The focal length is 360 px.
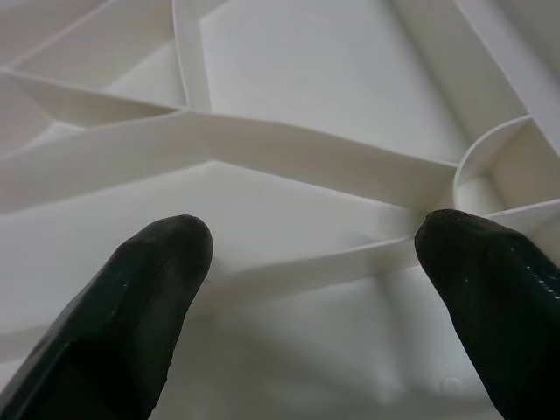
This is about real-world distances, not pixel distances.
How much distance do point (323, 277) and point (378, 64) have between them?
11.2 centimetres

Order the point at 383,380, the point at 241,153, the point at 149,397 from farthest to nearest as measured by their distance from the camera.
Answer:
the point at 241,153 > the point at 383,380 > the point at 149,397

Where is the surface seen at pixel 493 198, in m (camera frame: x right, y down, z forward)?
(0.078, -0.003, 0.130)

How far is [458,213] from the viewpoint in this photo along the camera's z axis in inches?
3.47

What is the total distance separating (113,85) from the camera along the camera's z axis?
0.188m

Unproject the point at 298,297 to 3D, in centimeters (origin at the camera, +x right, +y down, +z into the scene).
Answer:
(0.6, 3.2, 12.6)

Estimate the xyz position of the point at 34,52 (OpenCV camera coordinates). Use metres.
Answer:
(-0.118, -0.074, 0.170)

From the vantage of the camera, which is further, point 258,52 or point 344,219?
point 258,52

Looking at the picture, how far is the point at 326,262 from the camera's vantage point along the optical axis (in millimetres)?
120

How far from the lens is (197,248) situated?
0.089m

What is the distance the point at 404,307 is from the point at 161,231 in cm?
8.1

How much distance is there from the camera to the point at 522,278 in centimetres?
6.2

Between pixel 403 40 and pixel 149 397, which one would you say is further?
pixel 403 40

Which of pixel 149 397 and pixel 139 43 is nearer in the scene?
pixel 149 397

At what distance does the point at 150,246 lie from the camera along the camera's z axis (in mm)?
73

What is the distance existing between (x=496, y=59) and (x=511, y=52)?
1.3cm

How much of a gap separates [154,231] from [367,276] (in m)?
0.076

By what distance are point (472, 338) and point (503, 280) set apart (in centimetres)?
1.9

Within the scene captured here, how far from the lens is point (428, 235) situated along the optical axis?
0.093 m

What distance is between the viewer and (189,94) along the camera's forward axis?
17.2 centimetres

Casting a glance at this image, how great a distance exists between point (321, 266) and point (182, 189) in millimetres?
71

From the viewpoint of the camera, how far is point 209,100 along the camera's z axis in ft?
0.596

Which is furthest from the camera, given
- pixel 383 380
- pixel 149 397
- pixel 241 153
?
pixel 241 153
